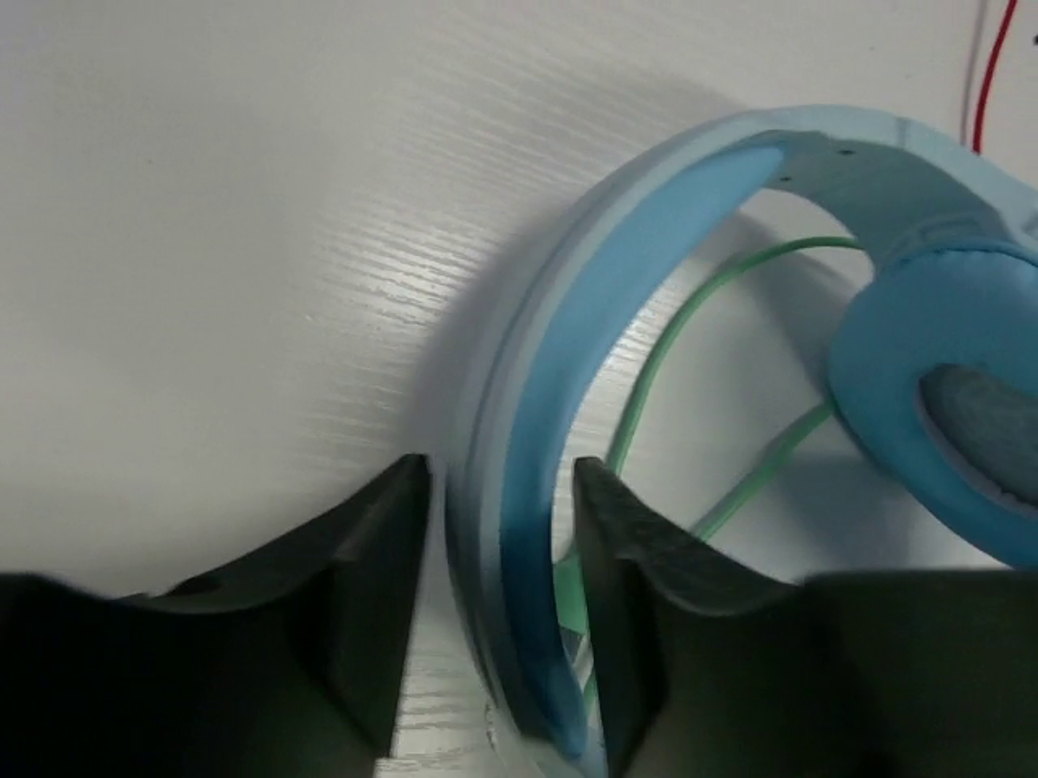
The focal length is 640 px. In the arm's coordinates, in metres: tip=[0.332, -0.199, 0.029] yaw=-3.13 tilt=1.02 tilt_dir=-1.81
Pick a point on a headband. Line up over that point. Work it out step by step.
Headband: pixel (550, 487)
Going straight down, the gripper lands at: (498, 467)
Offset right in the picture ~ 0.007 m
Offset up in the picture ~ -0.005 m
Picture right, in the arm's axes = (cos(yaw), sin(yaw)) = (cos(-3.13), sin(-3.13)) = (-1.000, -0.012)
Picture up, in the arm's axes = (-sin(yaw), cos(yaw)) = (0.012, -1.000)
Move = offset right * picture right + offset up * picture up = 0.007 * (-1.000, -0.012) + (-0.005) * (0.012, -1.000) = (-0.007, 0.005) m
New position = tip + move = (0.332, -0.199) + (-0.007, 0.005) = (0.325, -0.194) m
Length of the move = sqrt((-0.007)**2 + 0.005**2) = 0.009 m
Lined up before the move (within 0.02 m)? 0.009 < 0.02, so yes
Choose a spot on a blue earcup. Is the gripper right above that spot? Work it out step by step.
Blue earcup: pixel (939, 420)
Going straight down, the gripper lands at: (498, 467)
Offset right in the picture ~ 0.131 m
Offset up in the picture ~ 0.011 m
Picture right, in the arm's axes = (cos(yaw), sin(yaw)) = (cos(-3.13), sin(-3.13)) = (-1.000, -0.012)
Picture up, in the arm's axes = (-sin(yaw), cos(yaw)) = (0.012, -1.000)
Move = offset right * picture right + offset up * picture up = 0.131 * (-1.000, -0.012) + 0.011 * (0.012, -1.000) = (-0.131, -0.013) m
New position = tip + move = (0.332, -0.199) + (-0.131, -0.013) = (0.201, -0.212) m
Length of the move = sqrt((-0.131)**2 + (-0.013)**2) = 0.132 m
Lined up (within 0.02 m)? 0.132 >= 0.02, so no
